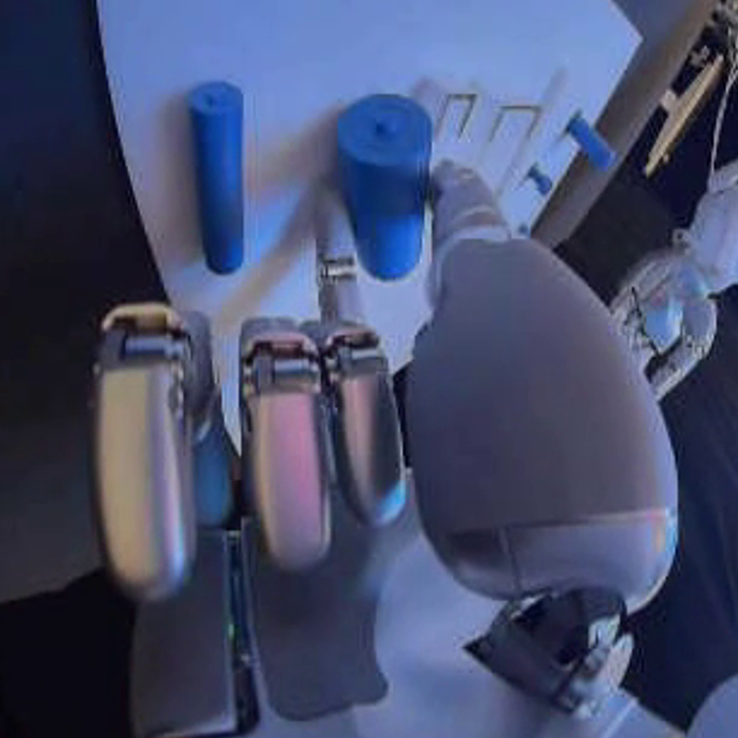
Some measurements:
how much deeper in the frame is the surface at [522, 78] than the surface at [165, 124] 6.2 cm
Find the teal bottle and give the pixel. The camera can't see the teal bottle from here.
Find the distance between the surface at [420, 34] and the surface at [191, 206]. 9.3 cm
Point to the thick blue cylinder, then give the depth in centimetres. [384, 179], 9.5 cm
